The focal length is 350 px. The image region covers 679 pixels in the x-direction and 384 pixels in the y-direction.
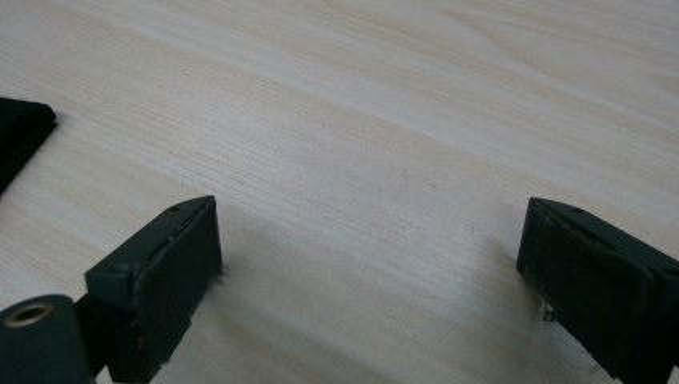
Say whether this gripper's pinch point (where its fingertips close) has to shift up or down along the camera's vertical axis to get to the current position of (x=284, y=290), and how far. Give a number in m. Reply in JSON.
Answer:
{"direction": "down", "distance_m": 0.022}

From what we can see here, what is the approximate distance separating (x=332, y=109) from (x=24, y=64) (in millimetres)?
129

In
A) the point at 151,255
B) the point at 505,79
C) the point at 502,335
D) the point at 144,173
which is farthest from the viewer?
the point at 505,79

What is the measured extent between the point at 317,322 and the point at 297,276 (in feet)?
0.047

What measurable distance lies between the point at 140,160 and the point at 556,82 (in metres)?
0.160

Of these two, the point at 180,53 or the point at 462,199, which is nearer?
the point at 462,199

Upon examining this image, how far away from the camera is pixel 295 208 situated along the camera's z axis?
11.2cm

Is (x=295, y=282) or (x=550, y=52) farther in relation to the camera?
(x=550, y=52)

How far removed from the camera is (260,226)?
10.9cm

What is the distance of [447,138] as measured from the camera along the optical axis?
0.125m

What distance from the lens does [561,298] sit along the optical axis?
0.076m

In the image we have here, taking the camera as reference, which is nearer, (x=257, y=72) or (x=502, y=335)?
(x=502, y=335)

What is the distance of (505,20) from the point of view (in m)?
0.156

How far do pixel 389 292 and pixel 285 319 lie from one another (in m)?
0.030

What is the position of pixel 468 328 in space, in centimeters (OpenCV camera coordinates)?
(3.5, 3.8, 9.5)

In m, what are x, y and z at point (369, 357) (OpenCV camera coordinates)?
(0.008, 0.044, 0.092)

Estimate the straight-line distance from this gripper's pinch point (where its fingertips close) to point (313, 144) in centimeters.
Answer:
3.1

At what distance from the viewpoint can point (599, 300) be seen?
2.59 inches

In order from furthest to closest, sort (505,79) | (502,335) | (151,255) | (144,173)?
(505,79), (144,173), (502,335), (151,255)

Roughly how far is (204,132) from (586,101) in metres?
0.145

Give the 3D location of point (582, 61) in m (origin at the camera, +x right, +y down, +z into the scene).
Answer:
(0.101, -0.054, 0.143)

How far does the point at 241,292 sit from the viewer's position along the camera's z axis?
0.100m

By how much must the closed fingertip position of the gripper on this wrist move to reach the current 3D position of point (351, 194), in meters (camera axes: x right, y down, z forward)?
(-0.005, -0.006, 0.002)

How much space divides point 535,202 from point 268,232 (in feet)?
0.244

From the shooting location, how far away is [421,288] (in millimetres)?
100

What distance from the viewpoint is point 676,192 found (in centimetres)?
11.5

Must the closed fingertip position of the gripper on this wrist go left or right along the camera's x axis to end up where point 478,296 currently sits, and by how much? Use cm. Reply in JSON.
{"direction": "right", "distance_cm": 3.1}
